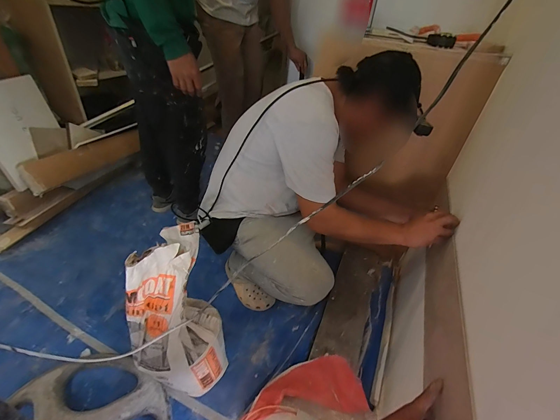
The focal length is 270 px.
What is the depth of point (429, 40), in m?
0.826
